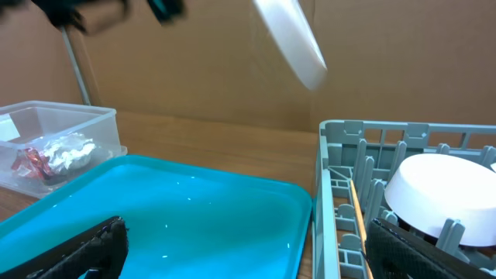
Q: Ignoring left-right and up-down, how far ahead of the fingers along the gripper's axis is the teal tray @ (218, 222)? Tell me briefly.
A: 205 mm along the approach axis.
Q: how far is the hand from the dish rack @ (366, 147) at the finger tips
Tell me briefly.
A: It measures 382 mm.
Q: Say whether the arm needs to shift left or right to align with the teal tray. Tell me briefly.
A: I'd say left.
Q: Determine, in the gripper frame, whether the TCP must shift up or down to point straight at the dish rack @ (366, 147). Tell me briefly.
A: You'd move down.
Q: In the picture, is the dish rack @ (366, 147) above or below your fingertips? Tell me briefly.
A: The dish rack @ (366, 147) appears above the fingertips in the picture.
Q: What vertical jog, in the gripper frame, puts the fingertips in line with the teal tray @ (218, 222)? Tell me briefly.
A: It's 186 mm down.
